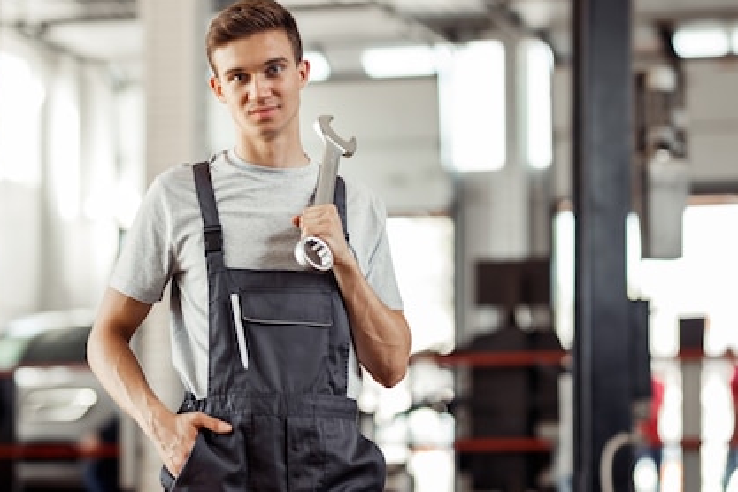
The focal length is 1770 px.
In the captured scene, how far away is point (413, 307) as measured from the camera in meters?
15.7

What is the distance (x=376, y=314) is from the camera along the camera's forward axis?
175 centimetres

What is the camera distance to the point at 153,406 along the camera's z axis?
1760mm

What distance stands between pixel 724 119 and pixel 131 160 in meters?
5.21

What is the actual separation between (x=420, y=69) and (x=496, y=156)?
0.98 m

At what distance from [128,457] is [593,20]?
5.23 meters

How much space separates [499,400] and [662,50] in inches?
181

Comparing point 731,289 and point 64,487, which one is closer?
point 64,487

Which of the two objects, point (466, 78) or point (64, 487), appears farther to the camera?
point (466, 78)

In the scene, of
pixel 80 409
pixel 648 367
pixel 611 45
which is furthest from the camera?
pixel 80 409

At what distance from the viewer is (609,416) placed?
13.5 feet

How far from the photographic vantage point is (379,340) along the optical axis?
1.76 meters

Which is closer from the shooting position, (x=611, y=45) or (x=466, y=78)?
(x=611, y=45)

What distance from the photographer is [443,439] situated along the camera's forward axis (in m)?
13.9

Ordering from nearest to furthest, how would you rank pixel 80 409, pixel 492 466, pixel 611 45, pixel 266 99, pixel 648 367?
pixel 266 99, pixel 611 45, pixel 648 367, pixel 492 466, pixel 80 409

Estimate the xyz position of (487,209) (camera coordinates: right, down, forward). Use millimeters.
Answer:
(1009, -309, 15027)

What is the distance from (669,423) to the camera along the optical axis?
47.9 feet

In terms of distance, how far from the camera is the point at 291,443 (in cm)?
173

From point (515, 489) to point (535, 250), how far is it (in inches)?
169

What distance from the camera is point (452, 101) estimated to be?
15209 millimetres

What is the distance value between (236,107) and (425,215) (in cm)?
1375

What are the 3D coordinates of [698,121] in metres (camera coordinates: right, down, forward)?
(2.71, -1.03, 14.53)

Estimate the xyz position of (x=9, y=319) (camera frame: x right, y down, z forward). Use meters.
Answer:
(-3.02, 0.62, 14.90)
